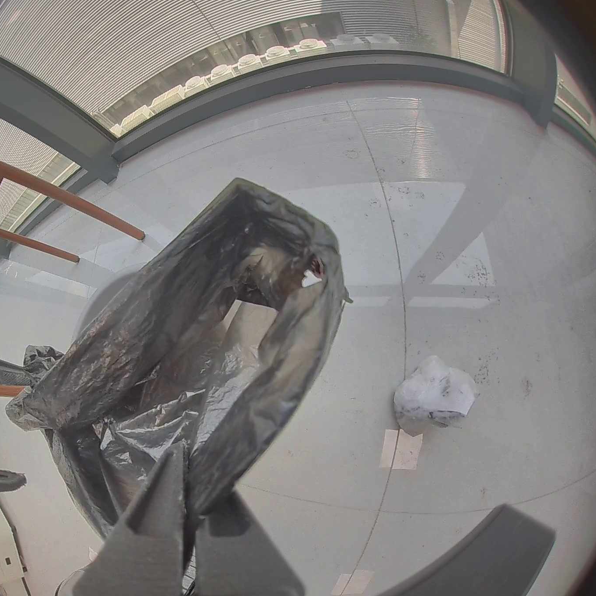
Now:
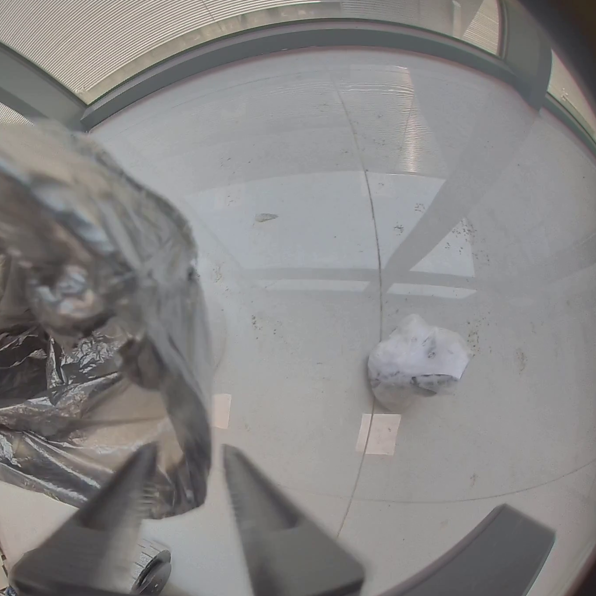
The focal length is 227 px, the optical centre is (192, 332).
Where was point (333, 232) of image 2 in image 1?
[364, 280]
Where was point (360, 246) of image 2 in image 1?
[388, 294]
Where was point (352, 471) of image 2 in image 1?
[379, 488]
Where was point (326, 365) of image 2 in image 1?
[359, 399]
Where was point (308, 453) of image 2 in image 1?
[343, 474]
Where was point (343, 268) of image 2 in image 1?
[373, 314]
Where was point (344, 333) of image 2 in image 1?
[373, 371]
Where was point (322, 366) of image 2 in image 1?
[355, 400]
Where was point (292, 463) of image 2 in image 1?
[329, 483]
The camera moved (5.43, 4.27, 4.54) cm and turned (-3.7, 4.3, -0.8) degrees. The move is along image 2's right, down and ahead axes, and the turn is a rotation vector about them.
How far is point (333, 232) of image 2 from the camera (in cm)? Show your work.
In image 1: (364, 280)
Lens distortion: too large to triangulate
Estimated depth ≈ 27.4 cm
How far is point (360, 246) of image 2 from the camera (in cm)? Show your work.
In image 1: (388, 294)
Lens distortion: too large to triangulate
Estimated depth ≈ 25.6 cm
